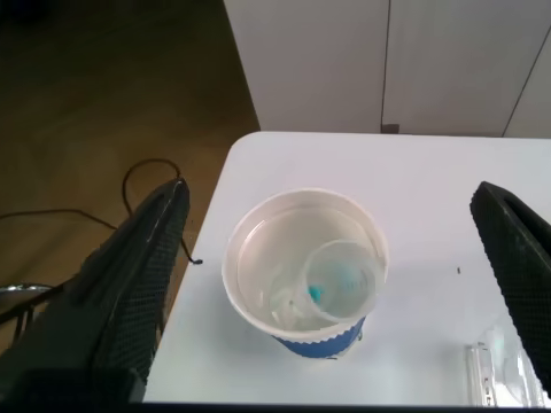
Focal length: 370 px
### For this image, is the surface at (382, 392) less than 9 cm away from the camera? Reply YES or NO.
NO

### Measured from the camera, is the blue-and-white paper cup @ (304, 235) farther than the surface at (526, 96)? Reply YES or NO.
NO

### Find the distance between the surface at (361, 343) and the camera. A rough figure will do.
about 23 cm

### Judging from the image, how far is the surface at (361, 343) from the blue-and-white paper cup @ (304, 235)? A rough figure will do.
about 9 cm

